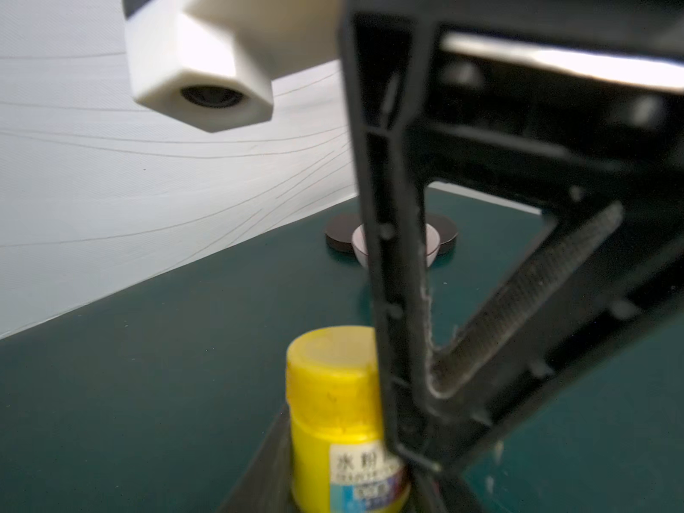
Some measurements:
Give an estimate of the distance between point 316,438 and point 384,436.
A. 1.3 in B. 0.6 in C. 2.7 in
B.
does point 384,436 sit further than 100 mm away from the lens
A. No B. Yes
A.
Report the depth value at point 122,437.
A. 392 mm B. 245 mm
B.
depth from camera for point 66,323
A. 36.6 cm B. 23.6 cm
A.
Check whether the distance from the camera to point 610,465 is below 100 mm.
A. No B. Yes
A.
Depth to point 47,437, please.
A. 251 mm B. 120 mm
A.
